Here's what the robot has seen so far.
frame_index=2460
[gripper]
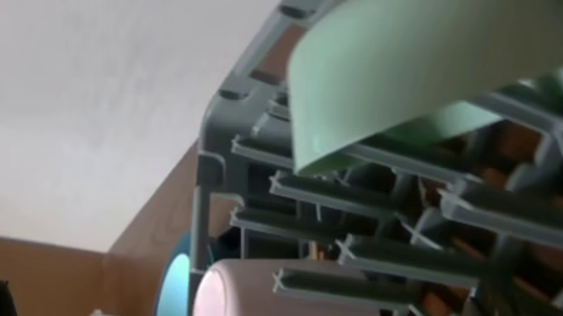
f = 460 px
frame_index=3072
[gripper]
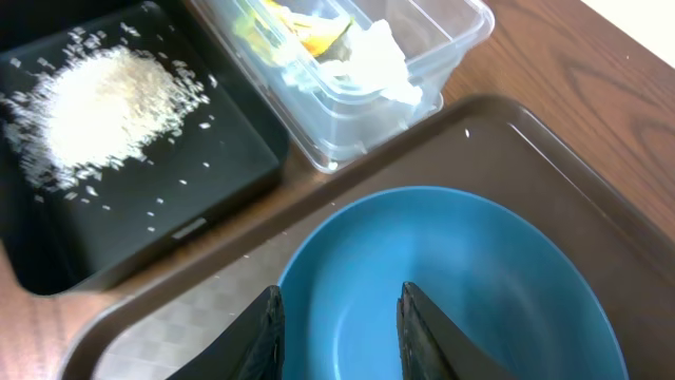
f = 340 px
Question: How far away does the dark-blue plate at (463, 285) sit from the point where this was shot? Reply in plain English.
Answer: It's 24.4 cm away.

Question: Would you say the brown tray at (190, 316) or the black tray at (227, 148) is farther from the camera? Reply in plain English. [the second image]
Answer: It would be the black tray.

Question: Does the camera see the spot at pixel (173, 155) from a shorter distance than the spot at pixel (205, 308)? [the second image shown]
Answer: No

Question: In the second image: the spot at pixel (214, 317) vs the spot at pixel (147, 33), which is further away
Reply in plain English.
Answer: Probably the spot at pixel (147, 33).

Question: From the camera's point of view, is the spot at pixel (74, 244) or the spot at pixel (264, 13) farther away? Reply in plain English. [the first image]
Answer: The more distant is the spot at pixel (74, 244).

